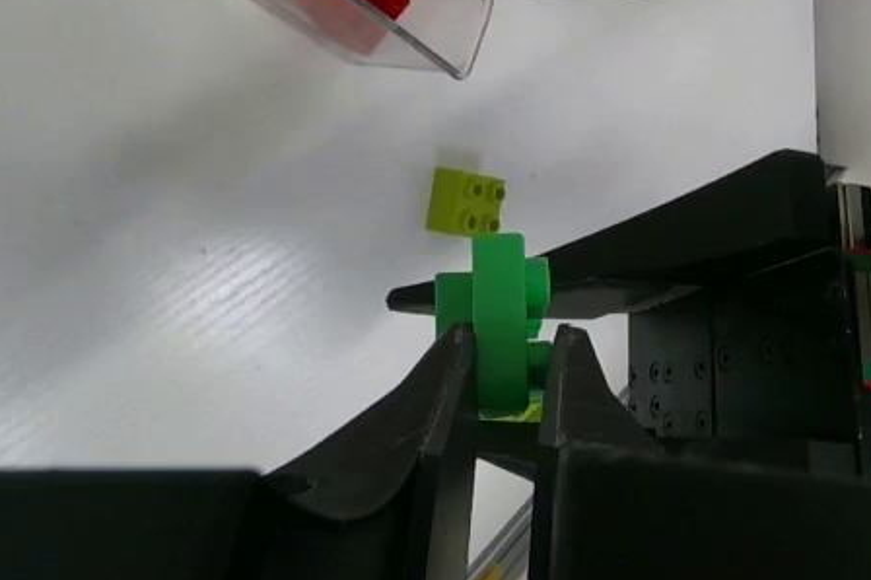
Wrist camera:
Prompt: Does the green lego seen at (467, 201) stretch wider than 2 cm? Reply YES or NO.
Response: YES

Prompt: Range to the green lego seen at (467, 201)? Tell me briefly.
Response: Approximately 37.0 cm.

